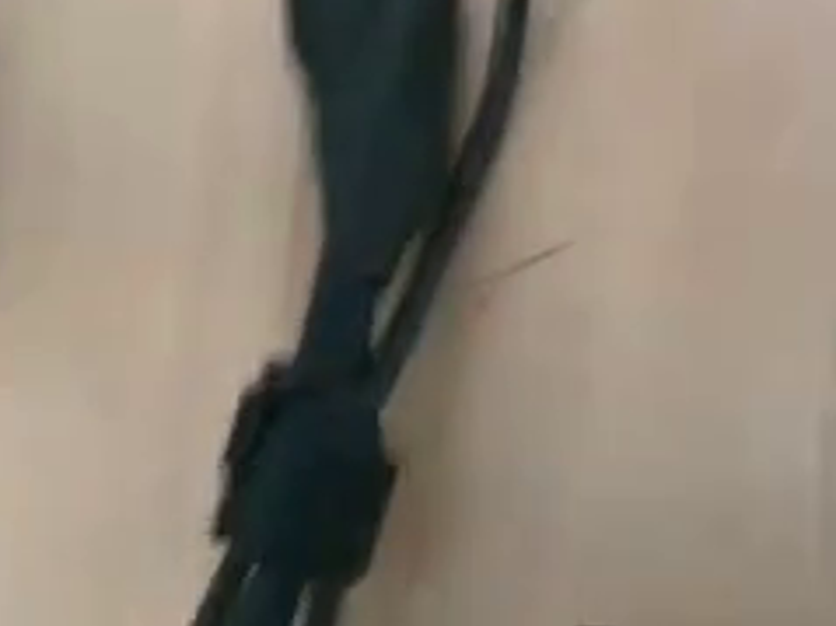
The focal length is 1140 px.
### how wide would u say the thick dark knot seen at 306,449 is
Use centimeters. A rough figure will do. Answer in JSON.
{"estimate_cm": 2}

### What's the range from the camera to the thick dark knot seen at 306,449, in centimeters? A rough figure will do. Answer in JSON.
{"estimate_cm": 12}

